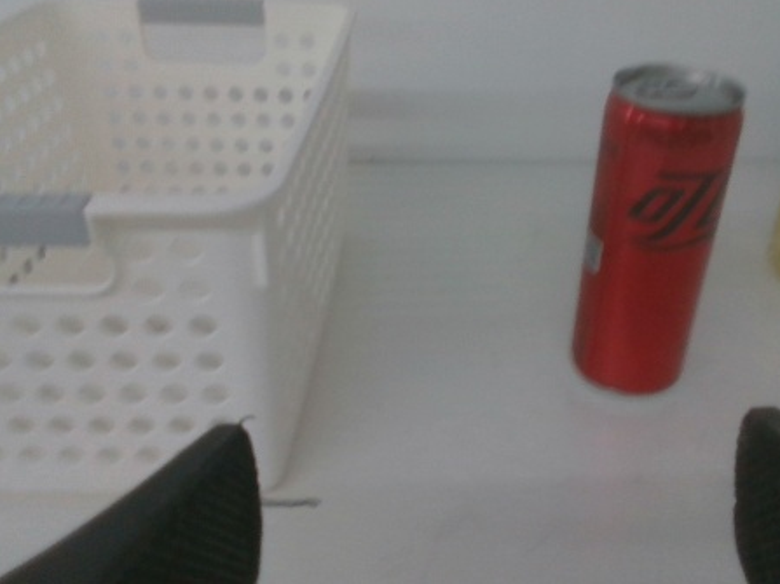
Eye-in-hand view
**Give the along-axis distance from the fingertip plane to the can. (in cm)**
21.6 centimetres.

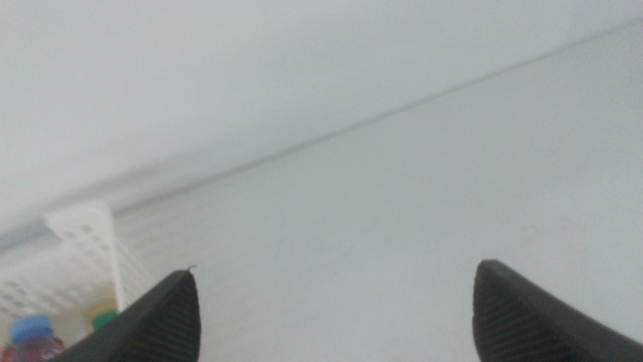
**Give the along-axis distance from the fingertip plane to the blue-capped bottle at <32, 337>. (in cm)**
21.6 centimetres.

